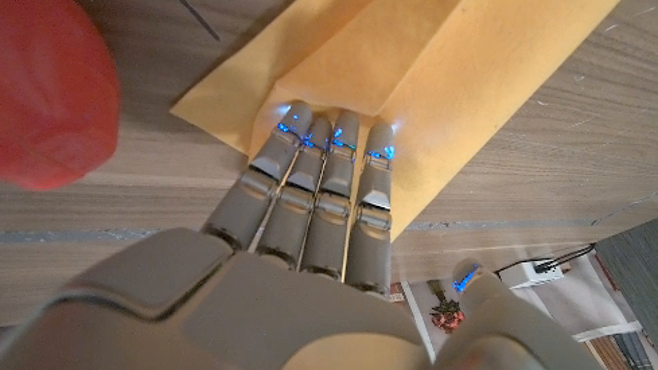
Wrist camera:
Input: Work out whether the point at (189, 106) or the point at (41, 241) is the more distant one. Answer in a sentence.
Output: Of the pair the point at (189, 106) and the point at (41, 241), the one farther out is the point at (41, 241).
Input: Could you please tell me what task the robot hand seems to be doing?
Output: Pressing or handling folded yellow material
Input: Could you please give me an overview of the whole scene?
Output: A grey robotic hand with blue lights at its fingertips reaches over a wooden surface and touches a folded yellow-orange sheet. A smooth red object is at the upper left. At the lower right are a white item with black cables plugged into it and some clutter in the background.
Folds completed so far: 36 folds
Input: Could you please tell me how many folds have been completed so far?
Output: 36 folds
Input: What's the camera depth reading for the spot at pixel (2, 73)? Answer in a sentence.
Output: The spot at pixel (2, 73) sits 85 mm from the camera.
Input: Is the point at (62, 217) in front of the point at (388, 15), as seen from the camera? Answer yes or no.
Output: no
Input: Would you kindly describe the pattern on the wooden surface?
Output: It has a streaky brown wood grain with a few pale scratches.
